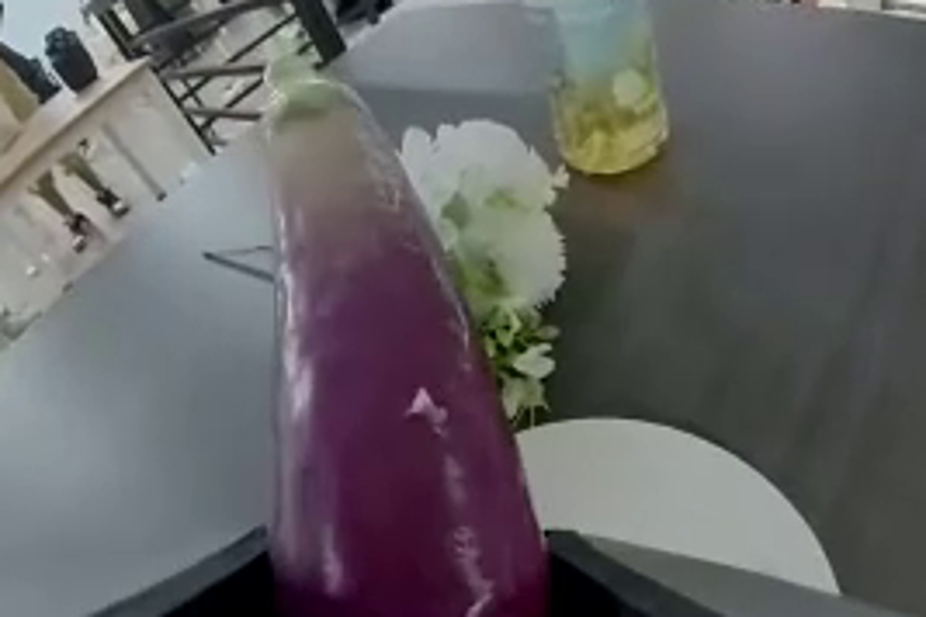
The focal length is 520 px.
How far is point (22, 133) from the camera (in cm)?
171.1
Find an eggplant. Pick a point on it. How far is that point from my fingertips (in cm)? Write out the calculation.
Where the fingertips would meet: pixel (377, 540), depth ≈ 10.7 cm
Eggplant: pixel (407, 545), depth ≈ 7.2 cm
Ahead = object depth - fingertip depth = 7.2 - 10.7 = -3.5 cm
Right of the fingertips ≈ 0.7 cm
Down from the fingertips ≈ -1.7 cm
Total distance = √(ahead² + right² + down²) = √((-3.5)² + 0.7² + (-1.7)²) = 4.0 cm
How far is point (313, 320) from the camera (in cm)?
9.5
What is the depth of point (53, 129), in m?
1.367
